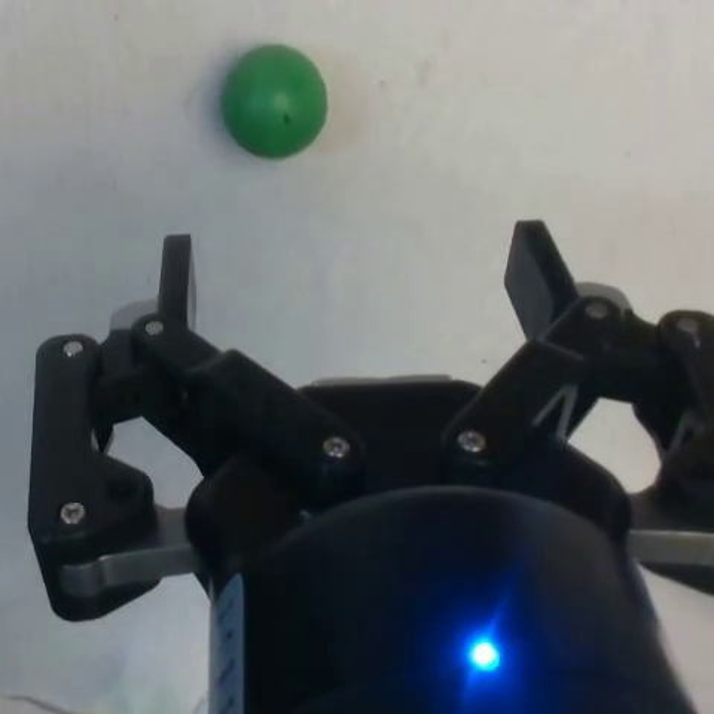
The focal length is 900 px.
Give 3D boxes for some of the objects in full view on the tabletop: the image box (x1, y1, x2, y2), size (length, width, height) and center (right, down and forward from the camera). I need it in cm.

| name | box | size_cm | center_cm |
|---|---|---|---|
| green ball | [222, 45, 327, 159] | [3.9, 3.6, 4.0] | [-3.3, -10.6, 36.3] |

